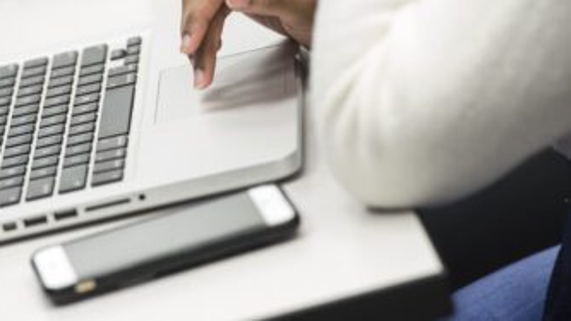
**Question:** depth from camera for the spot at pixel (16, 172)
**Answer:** 106.7 cm

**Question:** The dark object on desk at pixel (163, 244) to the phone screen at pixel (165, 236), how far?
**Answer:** 0.7 cm

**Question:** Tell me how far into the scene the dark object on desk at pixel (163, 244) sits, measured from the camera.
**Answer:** 98.0 cm

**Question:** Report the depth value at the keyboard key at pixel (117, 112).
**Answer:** 109.4 cm

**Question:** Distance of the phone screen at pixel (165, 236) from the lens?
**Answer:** 98.5 cm

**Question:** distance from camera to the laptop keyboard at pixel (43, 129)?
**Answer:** 109.8 cm

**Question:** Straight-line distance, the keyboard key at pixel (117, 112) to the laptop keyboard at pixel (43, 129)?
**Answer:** 4.6 cm

